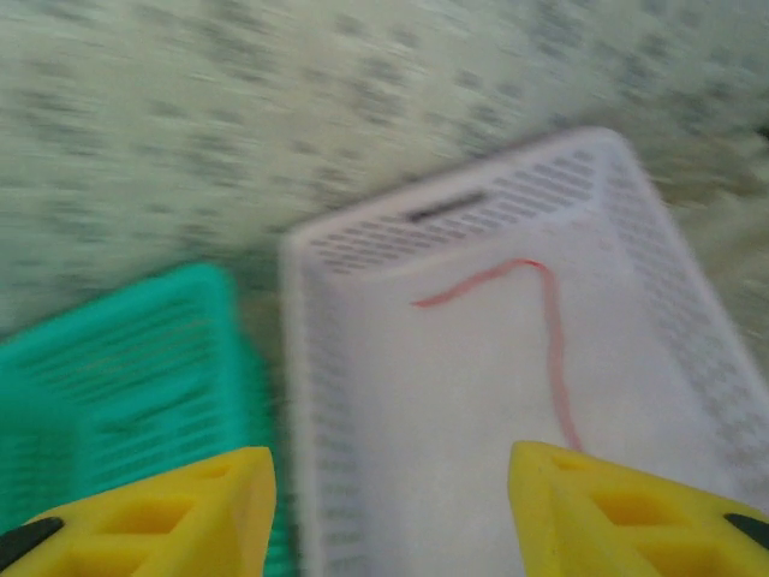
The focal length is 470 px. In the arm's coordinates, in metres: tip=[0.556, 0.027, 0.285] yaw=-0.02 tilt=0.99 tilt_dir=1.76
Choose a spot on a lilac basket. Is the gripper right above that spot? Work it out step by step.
Lilac basket: at (481, 182)
Spot straight below the gripper: (512, 524)
Offset right in the picture ≈ 0.018 m, ignoring height (the point only appears left of the landing spot because of the viewpoint)
Offset up in the picture ≈ 0.223 m
Picture right, in the arm's axes = (cos(yaw), sin(yaw)) = (cos(-0.02), sin(-0.02)) = (1.000, -0.020)
Picture up, in the arm's axes = (-sin(yaw), cos(yaw)) = (0.020, 1.000)
Move = offset right × picture right + offset up × picture up = 0.018 × (1.000, -0.020) + 0.223 × (0.020, 1.000) = (0.022, 0.223) m
New position = tip + move = (0.556, 0.027) + (0.022, 0.223) = (0.578, 0.250) m
Distance to move = √(0.022² + 0.223²) = 0.224 m
Lined up (within 0.02 m)? 0.224 ≥ 0.02, so no
